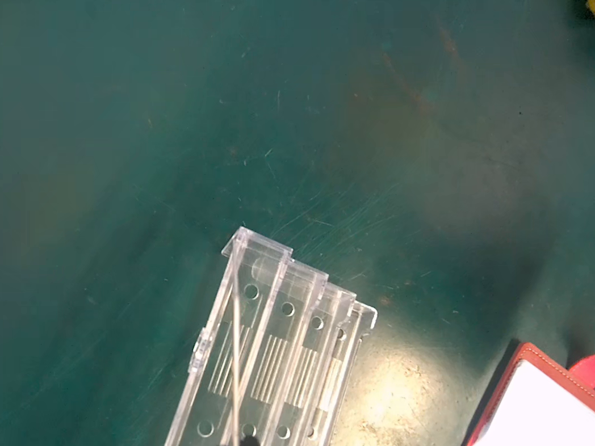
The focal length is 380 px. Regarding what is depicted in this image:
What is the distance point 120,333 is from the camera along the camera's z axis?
21.6 centimetres

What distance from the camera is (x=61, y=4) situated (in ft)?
0.745

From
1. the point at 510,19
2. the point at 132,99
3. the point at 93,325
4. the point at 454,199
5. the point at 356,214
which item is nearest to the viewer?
the point at 93,325

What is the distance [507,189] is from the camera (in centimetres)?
30.1

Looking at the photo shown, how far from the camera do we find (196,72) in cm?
24.7

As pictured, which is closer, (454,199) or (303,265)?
(303,265)

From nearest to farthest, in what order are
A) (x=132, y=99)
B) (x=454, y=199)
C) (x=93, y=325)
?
1. (x=93, y=325)
2. (x=132, y=99)
3. (x=454, y=199)

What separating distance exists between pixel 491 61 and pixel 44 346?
35.6 cm

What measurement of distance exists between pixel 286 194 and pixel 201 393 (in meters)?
0.129

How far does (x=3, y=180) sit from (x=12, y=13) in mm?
103

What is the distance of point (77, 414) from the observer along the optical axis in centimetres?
20.5

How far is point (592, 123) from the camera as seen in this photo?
1.072 ft

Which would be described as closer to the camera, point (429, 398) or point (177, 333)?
point (177, 333)

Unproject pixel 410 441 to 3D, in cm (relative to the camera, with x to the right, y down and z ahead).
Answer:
(7.0, 13.2, 26.1)

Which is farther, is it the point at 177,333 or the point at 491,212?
the point at 491,212

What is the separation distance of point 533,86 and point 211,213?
255 millimetres

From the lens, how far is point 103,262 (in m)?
0.218

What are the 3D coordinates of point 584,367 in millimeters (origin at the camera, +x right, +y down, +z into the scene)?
(193, 93, 298)

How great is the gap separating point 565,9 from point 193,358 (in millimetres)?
366

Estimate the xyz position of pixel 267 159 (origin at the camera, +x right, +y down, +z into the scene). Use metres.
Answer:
(-0.022, -0.039, 0.254)

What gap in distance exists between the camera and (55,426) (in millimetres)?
201

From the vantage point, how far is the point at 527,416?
28.1 centimetres

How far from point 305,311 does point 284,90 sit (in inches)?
5.49
